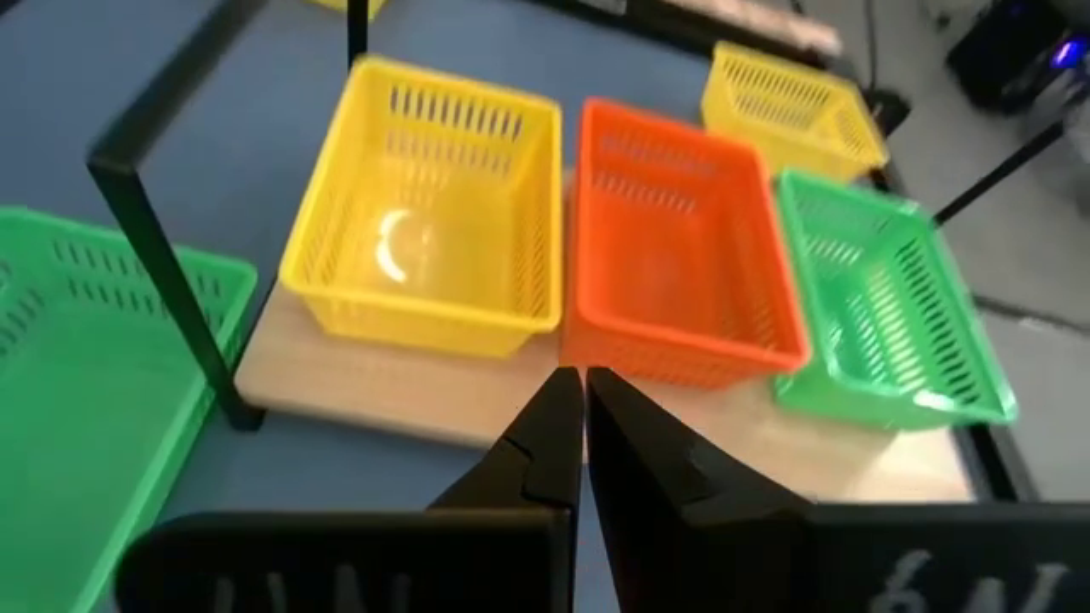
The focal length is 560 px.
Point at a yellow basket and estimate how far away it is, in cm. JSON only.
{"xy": [777, 104], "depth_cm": 54.1}
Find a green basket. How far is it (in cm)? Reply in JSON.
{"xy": [903, 373], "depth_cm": 34.3}
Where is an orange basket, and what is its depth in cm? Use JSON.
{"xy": [683, 315], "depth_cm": 31.9}
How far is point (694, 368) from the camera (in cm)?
26.3
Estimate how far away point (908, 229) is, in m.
0.357
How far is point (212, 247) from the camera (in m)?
0.313
